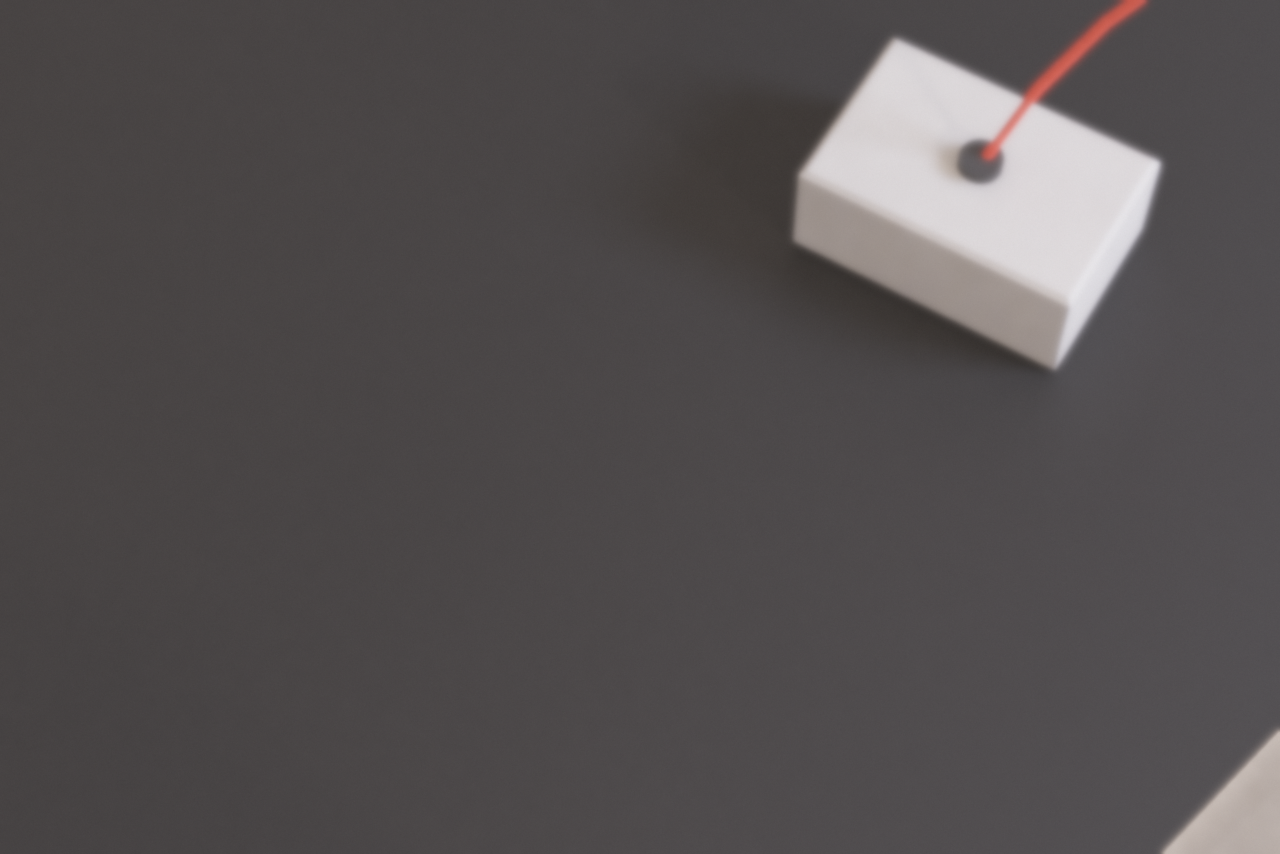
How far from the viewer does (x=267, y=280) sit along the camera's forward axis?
0.951 meters

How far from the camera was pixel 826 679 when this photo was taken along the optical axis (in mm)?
874

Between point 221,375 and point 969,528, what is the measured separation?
10.37 inches

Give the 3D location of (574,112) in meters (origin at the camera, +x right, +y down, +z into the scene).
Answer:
(-0.024, -0.116, 0.985)

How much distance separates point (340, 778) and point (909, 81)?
0.311 metres

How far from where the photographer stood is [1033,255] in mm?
900

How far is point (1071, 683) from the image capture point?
34.37 inches

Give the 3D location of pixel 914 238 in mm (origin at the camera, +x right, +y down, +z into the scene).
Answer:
(93, -64, 911)

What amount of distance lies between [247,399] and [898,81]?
25.2cm

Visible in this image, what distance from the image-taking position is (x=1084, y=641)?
34.65 inches

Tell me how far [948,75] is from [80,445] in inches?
12.87

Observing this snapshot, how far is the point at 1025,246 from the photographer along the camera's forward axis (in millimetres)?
902

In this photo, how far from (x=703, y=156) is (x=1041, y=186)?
0.130 metres

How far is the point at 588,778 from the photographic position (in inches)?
33.78

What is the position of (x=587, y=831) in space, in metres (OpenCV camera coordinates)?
(-0.017, 0.128, 0.849)

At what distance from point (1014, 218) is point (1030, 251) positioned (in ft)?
0.046

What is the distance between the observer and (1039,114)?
92.8 centimetres

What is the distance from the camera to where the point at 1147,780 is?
856 mm
